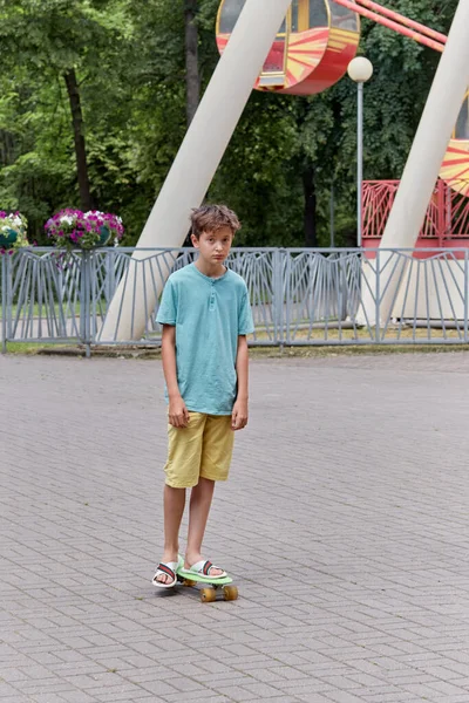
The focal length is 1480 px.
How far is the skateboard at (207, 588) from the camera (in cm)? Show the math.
Edges: (178, 582), (238, 592)
Physical span ≈ 25.3 cm
Apparent span = √((238 − 178)² + (592 − 582)²) = 61 px
Distance = focal length × physical span / apparent span = 1480 × 25.3 / 61 = 613.8 cm
